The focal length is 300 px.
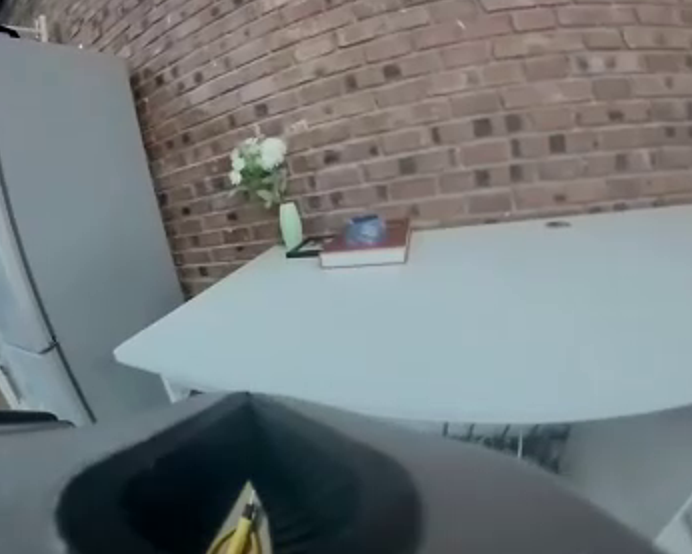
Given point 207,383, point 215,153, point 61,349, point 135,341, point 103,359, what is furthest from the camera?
point 215,153

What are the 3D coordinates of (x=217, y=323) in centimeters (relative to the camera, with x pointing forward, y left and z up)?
(44.0, 19.7, -7.5)

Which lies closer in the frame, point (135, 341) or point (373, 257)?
point (135, 341)

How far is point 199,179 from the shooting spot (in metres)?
0.837

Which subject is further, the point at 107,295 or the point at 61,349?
the point at 107,295

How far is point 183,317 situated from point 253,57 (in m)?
0.707

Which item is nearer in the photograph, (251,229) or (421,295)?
(421,295)

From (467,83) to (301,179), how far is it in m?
0.477

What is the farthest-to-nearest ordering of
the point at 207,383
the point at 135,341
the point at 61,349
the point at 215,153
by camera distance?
the point at 215,153
the point at 61,349
the point at 135,341
the point at 207,383

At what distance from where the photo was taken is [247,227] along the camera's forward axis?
86.9 centimetres

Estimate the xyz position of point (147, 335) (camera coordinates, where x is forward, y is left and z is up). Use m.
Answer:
(0.411, 0.311, -0.101)

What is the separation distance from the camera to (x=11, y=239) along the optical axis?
1.260 feet

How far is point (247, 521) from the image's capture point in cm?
37.3

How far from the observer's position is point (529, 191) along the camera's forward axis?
698 mm

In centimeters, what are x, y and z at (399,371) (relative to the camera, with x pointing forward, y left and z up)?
(30.2, -5.4, -9.2)

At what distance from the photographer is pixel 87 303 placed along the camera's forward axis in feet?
1.895

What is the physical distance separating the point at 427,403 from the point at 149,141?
1.074 meters

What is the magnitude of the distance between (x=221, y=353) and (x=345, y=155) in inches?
23.02

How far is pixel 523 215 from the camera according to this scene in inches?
28.37

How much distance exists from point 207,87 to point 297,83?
28.7 centimetres

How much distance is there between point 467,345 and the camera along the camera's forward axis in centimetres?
32.7

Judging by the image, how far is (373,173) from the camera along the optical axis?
750 millimetres

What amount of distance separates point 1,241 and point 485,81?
3.735 ft
